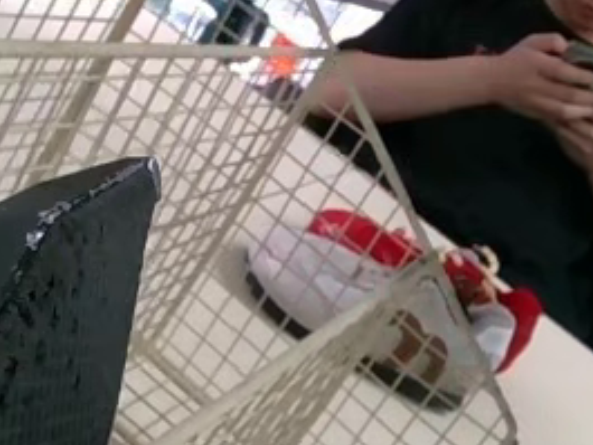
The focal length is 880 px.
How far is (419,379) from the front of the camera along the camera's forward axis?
484 millimetres

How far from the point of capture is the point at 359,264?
532 millimetres

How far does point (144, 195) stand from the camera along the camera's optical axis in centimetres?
10.1

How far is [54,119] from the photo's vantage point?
365 millimetres

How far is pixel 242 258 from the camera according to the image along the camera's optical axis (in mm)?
520

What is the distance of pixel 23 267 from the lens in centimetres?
7.1

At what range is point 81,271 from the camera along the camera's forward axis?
8.3 centimetres

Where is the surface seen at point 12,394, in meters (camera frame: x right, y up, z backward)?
(-0.021, -0.012, -0.069)

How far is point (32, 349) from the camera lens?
0.072m

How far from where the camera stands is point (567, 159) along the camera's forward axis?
39.53 inches
